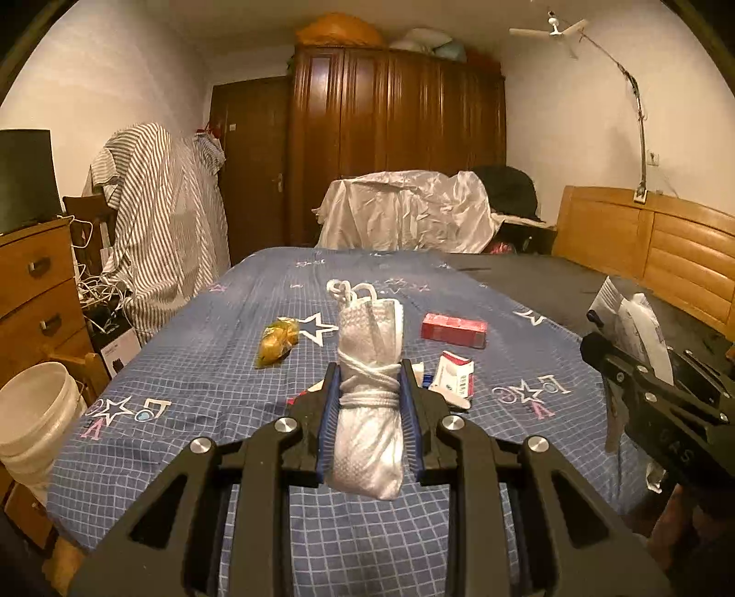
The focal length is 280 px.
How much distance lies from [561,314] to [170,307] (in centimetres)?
147.5

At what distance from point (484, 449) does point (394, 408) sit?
0.154 ft

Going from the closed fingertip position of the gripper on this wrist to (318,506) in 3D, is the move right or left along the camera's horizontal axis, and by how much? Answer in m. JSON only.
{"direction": "left", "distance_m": 0.045}

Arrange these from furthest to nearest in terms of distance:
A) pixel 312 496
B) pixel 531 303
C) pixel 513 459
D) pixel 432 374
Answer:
pixel 531 303 > pixel 432 374 > pixel 312 496 > pixel 513 459

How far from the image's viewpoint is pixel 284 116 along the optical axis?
207.2cm

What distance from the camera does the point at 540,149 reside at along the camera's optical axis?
1601 mm

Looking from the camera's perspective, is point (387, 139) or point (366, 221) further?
point (387, 139)

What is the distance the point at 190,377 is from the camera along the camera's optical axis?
0.341m

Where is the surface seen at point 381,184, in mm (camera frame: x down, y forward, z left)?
(-703, 1538, -64)

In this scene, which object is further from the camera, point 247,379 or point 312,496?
point 247,379

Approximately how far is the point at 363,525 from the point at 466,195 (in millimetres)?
1850

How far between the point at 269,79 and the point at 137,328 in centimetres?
246.3

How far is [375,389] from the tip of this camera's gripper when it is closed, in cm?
2.1

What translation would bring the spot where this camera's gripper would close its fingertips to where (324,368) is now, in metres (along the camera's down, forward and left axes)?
(0.057, 0.267, 0.067)

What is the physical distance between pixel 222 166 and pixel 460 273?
7.441 ft

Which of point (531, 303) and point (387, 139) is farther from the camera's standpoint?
point (387, 139)

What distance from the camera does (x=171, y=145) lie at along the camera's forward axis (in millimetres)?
1062

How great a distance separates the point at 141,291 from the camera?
0.882m

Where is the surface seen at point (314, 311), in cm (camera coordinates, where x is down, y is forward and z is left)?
(1.2, 60.6, 12.3)

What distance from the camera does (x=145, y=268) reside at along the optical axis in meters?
0.954

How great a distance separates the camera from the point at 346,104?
1738 millimetres

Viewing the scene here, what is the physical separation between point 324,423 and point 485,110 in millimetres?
2704

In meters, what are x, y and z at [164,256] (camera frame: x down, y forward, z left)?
(-0.229, 1.051, 0.971)

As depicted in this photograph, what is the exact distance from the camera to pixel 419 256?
1.259 metres

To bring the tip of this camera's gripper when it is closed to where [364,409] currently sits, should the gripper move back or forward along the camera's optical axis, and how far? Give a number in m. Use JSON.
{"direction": "back", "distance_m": 0.024}

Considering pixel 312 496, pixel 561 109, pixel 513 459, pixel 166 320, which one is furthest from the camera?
pixel 561 109

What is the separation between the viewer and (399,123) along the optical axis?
184.6cm
